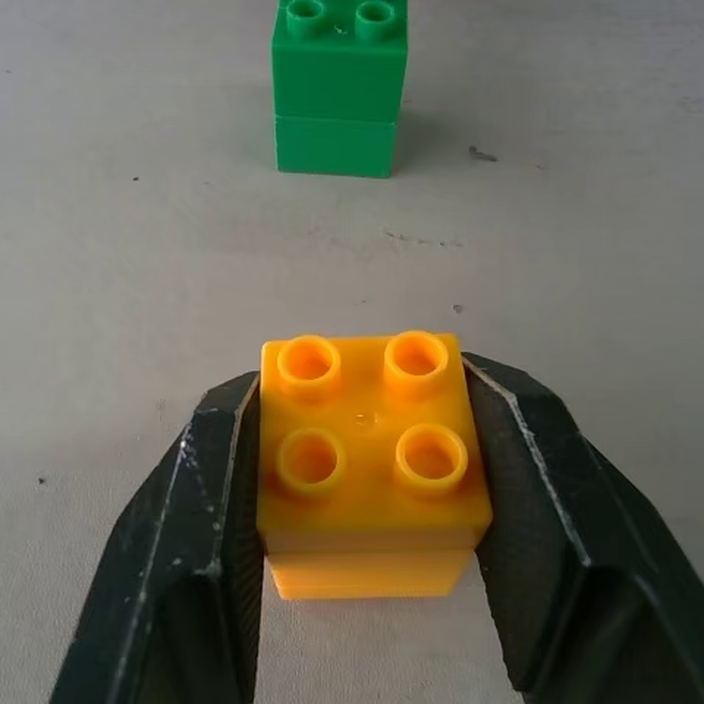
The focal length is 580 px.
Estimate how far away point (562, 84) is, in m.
0.172
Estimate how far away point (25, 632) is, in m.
0.102
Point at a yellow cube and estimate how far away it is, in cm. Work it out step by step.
Position in the image: (368, 462)
Opposite edges: (370, 337), (377, 595)
Size in pixels = sqrt((377 - 370)^2 + (595 - 337)^2) = 258 px
Physical size: about 4.1 cm
Distance from the camera = focal length * physical size / size in pixels = 580 * 4.1 / 258 = 9.2 cm
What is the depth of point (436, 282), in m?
0.138
